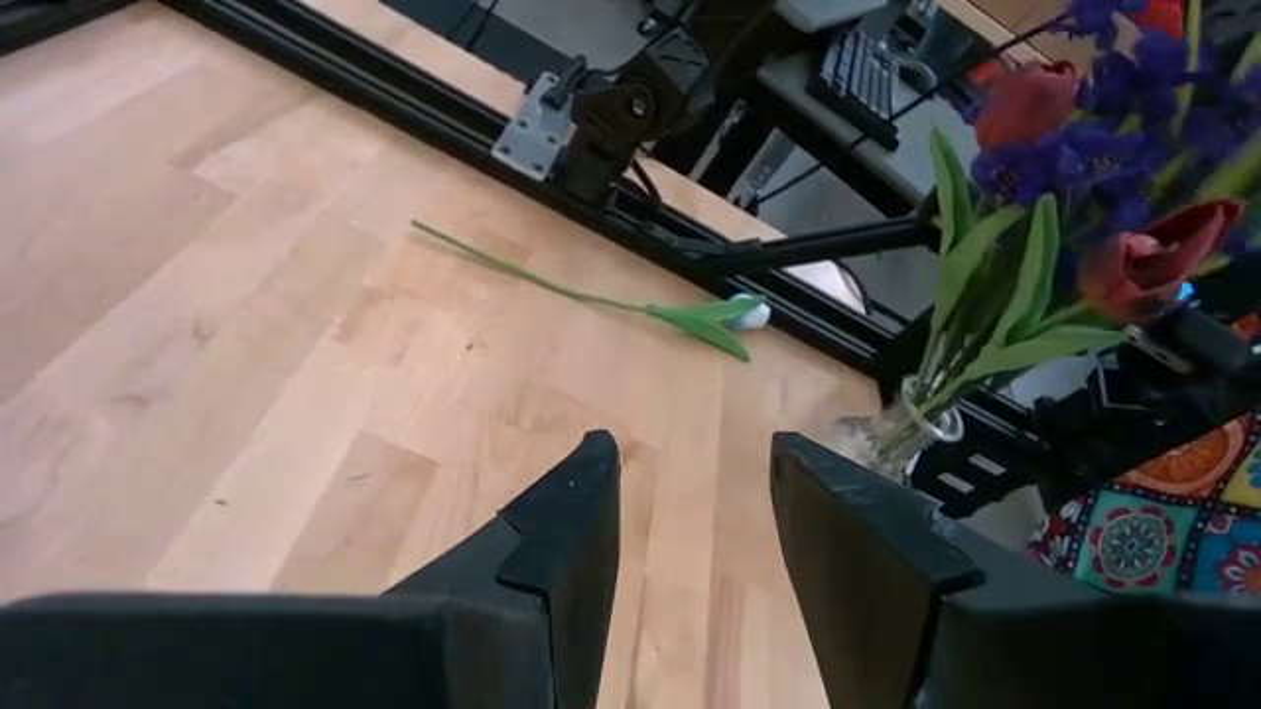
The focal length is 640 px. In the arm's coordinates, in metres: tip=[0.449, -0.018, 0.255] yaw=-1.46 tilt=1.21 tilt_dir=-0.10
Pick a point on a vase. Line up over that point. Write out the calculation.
Vase: pixel (881, 442)
Where the gripper would land: below the image
Offset right in the image ≈ 0.256 m
Offset up in the image ≈ 0.207 m
Image right, in the arm's axes = (cos(yaw), sin(yaw)) = (cos(-1.46), sin(-1.46)) = (0.111, -0.994)
Image up, in the arm's axes = (-sin(yaw), cos(yaw)) = (0.994, 0.111)
Move = offset right × image right + offset up × image up = 0.256 × (0.111, -0.994) + 0.207 × (0.994, 0.111) = (0.234, -0.231) m
New position = tip + move = (0.449, -0.018) + (0.234, -0.231) = (0.683, -0.249) m
Length of the move = √(0.234² + (-0.231)²) = 0.329 m
Lined up before the move (within 0.02 m)? 0.329 ≥ 0.02, so no
